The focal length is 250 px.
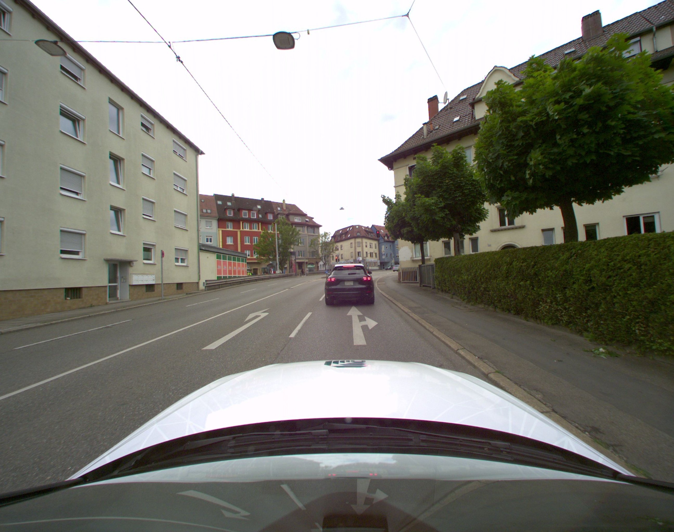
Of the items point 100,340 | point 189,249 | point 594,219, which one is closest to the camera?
point 100,340

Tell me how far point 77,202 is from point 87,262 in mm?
2858

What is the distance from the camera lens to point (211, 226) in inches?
2241

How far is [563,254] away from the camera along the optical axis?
4402mm

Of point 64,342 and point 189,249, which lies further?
point 189,249

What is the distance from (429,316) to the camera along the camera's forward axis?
692 cm

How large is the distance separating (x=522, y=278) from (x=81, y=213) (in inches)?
718

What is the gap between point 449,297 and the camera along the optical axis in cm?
970

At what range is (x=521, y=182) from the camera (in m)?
4.73

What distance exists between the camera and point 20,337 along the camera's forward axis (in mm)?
7069

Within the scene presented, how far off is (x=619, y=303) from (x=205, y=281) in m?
21.9

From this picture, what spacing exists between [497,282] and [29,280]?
1699 centimetres

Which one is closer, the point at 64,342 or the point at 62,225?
the point at 64,342

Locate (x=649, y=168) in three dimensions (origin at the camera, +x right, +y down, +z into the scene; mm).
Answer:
(5239, -1621, 4296)

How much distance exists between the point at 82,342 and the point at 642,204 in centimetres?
2180

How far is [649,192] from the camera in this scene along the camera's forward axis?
11863mm

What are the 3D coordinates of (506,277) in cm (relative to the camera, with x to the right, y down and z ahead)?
(387, 31, 593)

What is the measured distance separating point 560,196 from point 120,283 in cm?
1988

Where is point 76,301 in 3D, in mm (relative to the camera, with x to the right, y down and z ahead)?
(-12594, 1749, 11980)

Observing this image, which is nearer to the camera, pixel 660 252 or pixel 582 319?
pixel 660 252

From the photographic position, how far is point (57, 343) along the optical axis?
6076 millimetres

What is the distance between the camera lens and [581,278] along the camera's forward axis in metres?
4.02

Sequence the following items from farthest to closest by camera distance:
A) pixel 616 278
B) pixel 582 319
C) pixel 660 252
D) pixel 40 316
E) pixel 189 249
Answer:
pixel 189 249 > pixel 40 316 > pixel 582 319 > pixel 616 278 > pixel 660 252
